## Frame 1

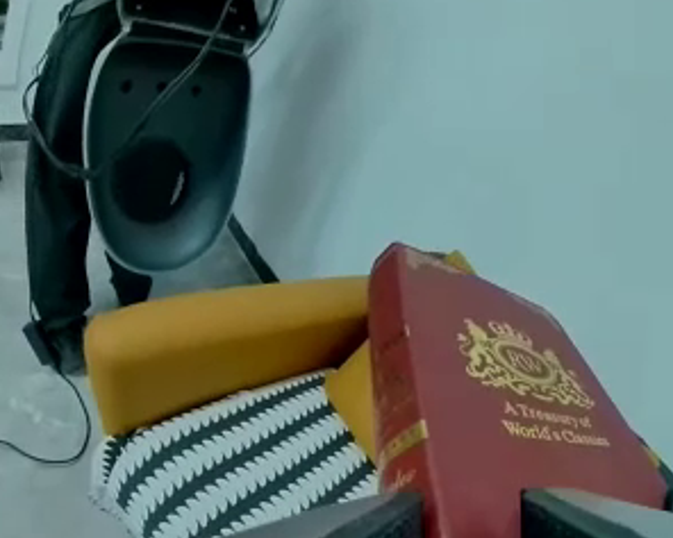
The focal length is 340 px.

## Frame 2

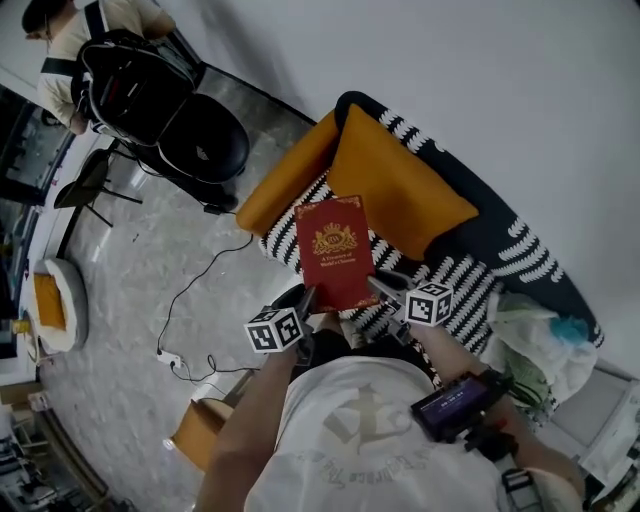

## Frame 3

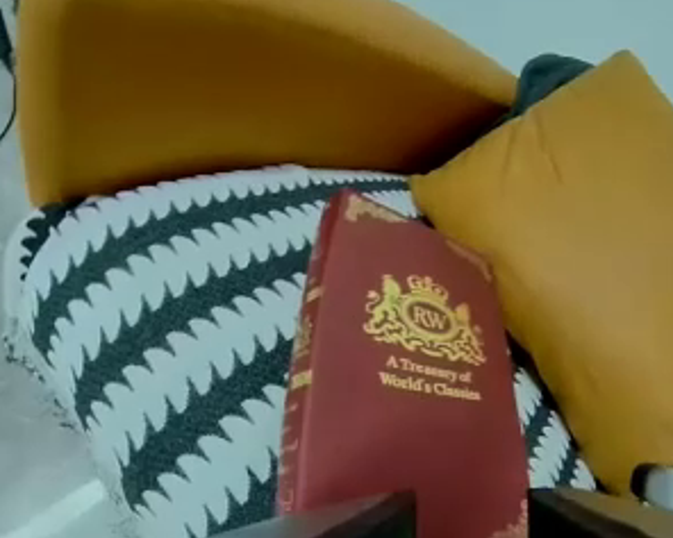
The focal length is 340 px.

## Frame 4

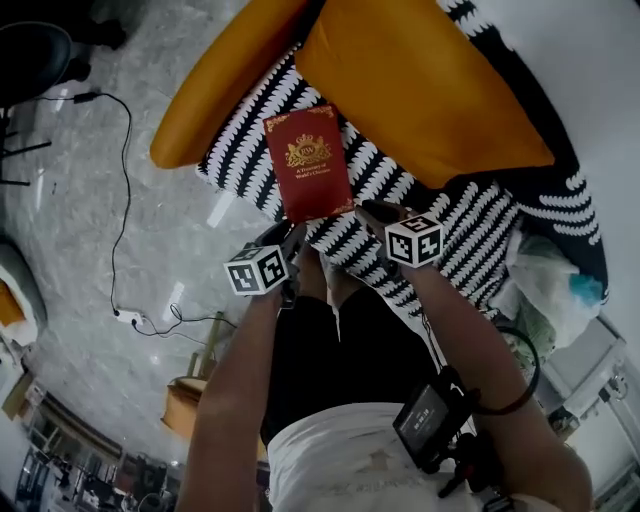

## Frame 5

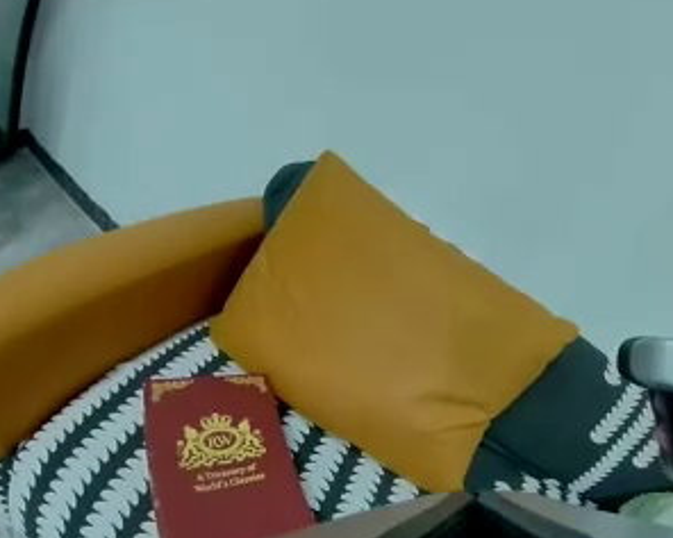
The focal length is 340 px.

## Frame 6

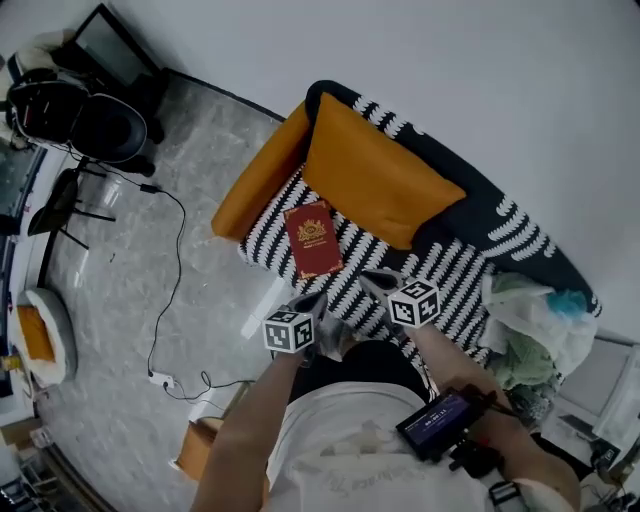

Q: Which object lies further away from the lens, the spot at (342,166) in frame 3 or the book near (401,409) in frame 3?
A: spot at (342,166) in frame 3
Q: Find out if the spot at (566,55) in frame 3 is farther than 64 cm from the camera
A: No.
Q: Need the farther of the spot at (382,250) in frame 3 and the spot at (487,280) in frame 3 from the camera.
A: spot at (487,280) in frame 3
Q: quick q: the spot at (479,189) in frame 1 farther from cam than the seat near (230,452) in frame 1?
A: Yes.
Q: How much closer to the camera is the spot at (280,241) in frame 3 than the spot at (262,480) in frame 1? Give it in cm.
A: 16.2
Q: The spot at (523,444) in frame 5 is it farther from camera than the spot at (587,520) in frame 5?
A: Yes.
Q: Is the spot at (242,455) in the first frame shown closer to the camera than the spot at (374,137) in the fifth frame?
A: Yes.
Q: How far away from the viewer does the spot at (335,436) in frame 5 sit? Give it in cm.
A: 51.0
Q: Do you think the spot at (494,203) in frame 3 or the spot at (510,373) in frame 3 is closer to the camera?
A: spot at (510,373) in frame 3
